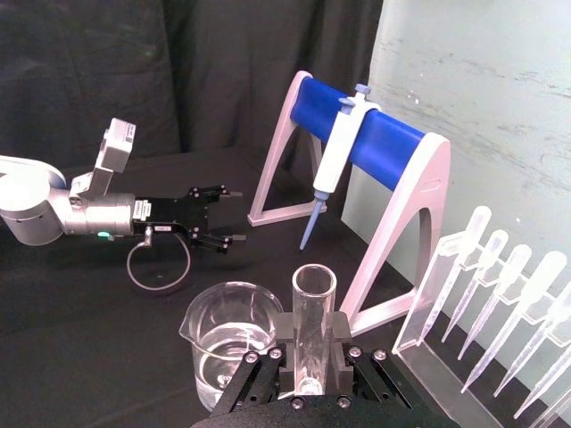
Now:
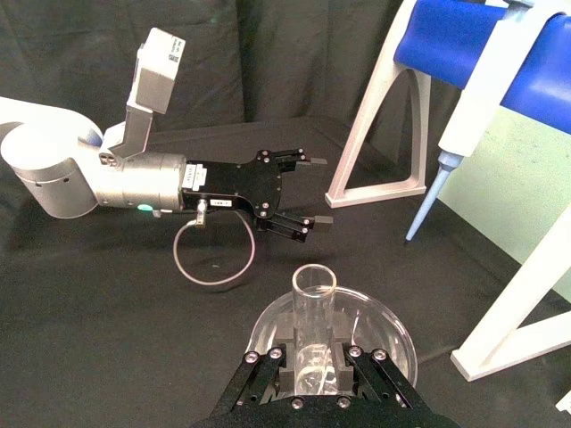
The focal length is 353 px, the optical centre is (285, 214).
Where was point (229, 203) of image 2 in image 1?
[169, 228]
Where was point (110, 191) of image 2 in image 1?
[76, 223]
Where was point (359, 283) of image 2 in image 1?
[270, 284]
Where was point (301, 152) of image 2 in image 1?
[223, 187]
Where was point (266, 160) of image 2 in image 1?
[196, 194]
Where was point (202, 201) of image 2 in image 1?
[149, 227]
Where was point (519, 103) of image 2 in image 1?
[358, 162]
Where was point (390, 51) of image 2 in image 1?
[287, 111]
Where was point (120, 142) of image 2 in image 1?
[87, 189]
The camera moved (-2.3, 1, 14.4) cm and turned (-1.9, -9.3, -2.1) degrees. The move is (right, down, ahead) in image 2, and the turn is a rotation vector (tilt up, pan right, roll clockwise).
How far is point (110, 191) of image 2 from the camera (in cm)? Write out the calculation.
Match in image 1: (76, 223)
Lens distortion: small
Corrected for the turn = (76, 223) rotated by (1.9, 9.3, 2.1) degrees = (147, 205)
Shift in x = 147 - 110 = 37 px
Pixels from centre = 147 - 285 = -138 px
Depth = (focal length * move right - pixels from centre * move ahead) / shift = (353 * (-2.3) - (-138) * 14.4) / 37 = (-811.9 - (-1987.2)) / 37 = 1175.3 / 37 = 31.8 cm
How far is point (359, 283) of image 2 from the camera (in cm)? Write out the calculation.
Match in image 1: (270, 284)
Lens distortion: small
Corrected for the turn = (270, 284) rotated by (1.9, 9.3, 2.1) degrees = (325, 273)
Shift in x = 325 - 359 = -34 px
Pixels from centre = 325 - 285 = 40 px
Depth = (focal length * move right - pixels from centre * move ahead) / shift = (353 * (-2.3) - 40 * 14.4) / (-34) = (-811.9 - 576) / (-34) = -1387.9 / (-34) = 40.8 cm
